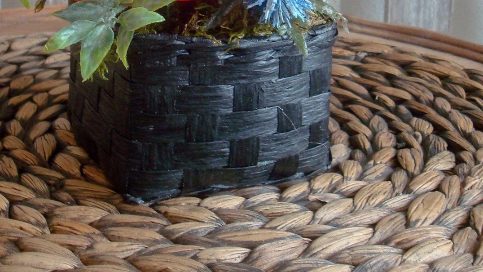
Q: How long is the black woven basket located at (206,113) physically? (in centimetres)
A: about 12.7 cm
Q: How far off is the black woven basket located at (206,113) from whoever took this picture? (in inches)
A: about 19.4 in
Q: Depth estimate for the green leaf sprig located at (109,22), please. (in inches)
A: about 17.8 in
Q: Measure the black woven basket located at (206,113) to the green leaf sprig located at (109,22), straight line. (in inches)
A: about 2.9 in
